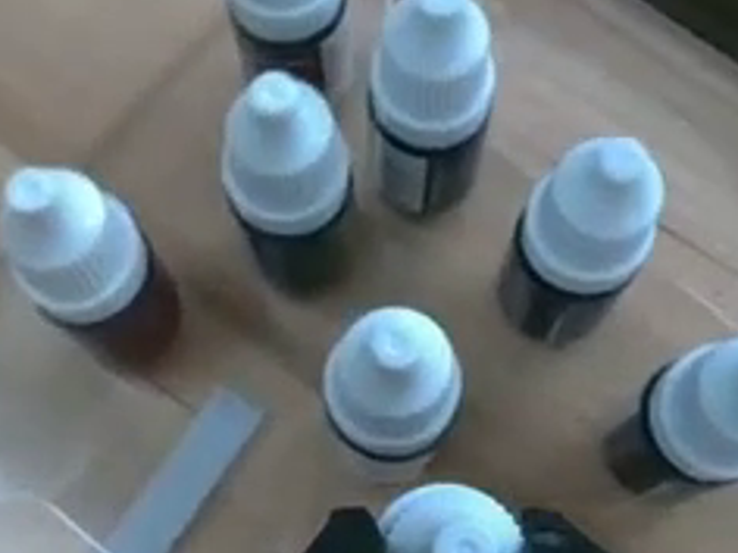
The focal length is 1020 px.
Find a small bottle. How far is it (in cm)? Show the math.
Location: (580, 248)
Opposite edges: (526, 211), (638, 267)
Span in pixels = √((638 - 526)² + (267 - 211)²) = 125 px
True span ≈ 1.7 cm
Distance from the camera = focal length × true span / span in pixels = 1020 × 1.7 / 125 = 13.9 cm
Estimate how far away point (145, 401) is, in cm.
17.0
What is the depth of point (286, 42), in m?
0.15
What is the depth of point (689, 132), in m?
0.18
